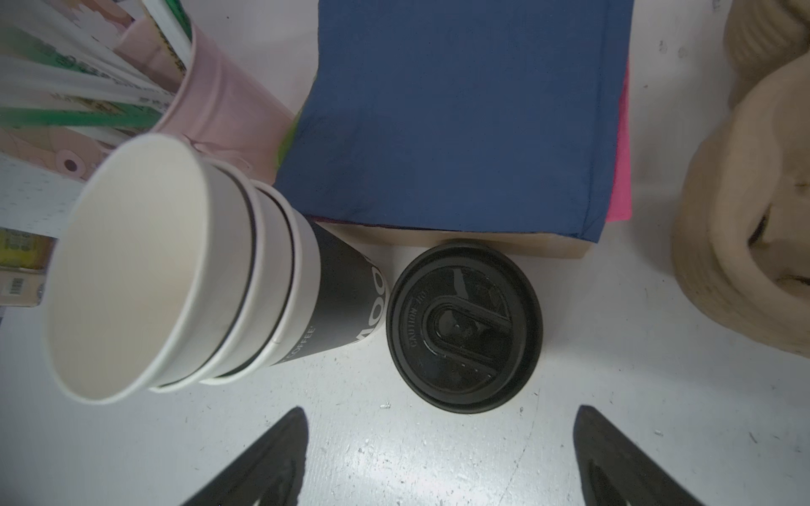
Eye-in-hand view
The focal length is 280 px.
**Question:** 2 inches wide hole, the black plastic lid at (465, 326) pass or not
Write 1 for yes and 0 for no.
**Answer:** 0

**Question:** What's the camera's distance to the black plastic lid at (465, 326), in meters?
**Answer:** About 0.15 meters.

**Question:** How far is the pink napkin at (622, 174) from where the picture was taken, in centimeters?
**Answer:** About 13 centimeters.

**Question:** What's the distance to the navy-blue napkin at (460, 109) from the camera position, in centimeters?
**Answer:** About 17 centimeters.

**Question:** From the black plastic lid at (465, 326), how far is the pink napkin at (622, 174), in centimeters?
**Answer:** About 10 centimeters.

